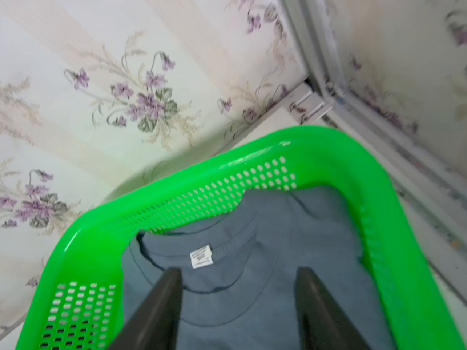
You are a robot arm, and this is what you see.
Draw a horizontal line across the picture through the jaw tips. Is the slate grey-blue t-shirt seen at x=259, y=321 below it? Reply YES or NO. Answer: YES.
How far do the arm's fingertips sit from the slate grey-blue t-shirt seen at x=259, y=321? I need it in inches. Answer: The gap is 6.2in.
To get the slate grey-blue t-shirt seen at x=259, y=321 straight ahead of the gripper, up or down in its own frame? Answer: Go down.
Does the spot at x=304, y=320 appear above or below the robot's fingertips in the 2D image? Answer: In the 2D image, the spot at x=304, y=320 is below the robot's fingertips.
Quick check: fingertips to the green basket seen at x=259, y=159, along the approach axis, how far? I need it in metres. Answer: The green basket seen at x=259, y=159 is 0.126m ahead.
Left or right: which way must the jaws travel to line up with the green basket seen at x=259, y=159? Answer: Right!
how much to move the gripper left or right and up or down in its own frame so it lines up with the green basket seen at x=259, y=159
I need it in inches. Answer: The gripper should go 0.9in to the right and 0.9in down.
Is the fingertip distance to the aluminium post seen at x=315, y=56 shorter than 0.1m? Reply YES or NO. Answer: NO
